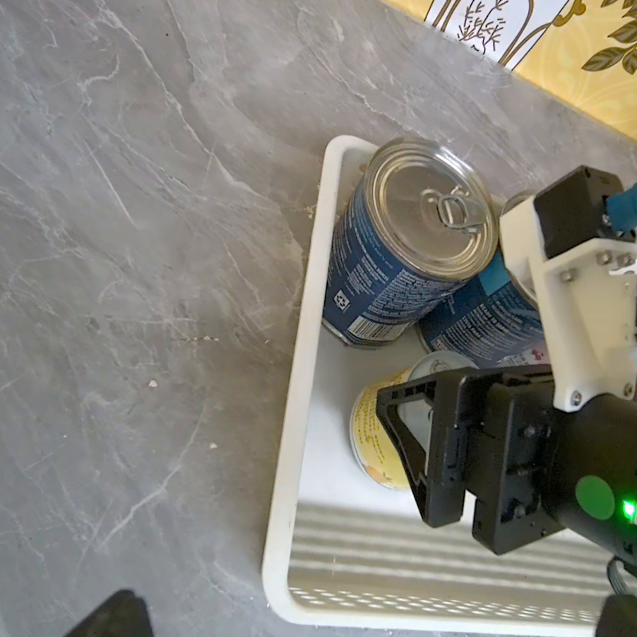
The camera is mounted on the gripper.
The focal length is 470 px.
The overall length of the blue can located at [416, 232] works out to 13.0 cm.
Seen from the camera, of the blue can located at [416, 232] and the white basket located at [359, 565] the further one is the white basket.
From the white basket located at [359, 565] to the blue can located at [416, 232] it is 19.4 cm.
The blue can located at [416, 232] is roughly 7.8 cm across.
